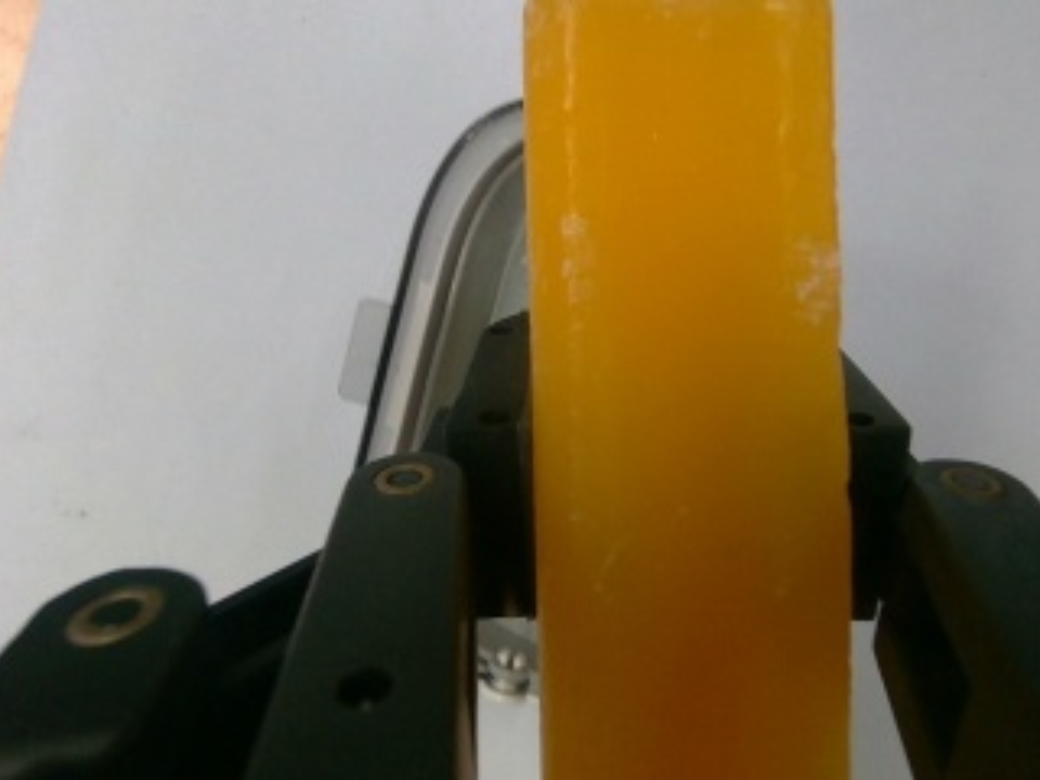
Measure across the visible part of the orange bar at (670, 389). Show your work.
Actual size ≈ 3.2 cm
Edges: (533, 393), (841, 385)
Apparent size = √((841 − 533)² + (393 − 385)²) = 308 px
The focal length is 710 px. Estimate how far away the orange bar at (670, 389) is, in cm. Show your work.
Depth = focal length × actual size / apparent size = 710 × 3.2 / 308 = 7.4 cm
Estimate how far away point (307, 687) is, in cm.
5.1
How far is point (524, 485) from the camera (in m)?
0.08
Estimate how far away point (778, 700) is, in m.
0.07
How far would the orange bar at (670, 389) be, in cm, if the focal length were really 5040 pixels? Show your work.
Depth = focal length × actual size / apparent size = 5040 × 3.2 / 308 = 52.4 cm
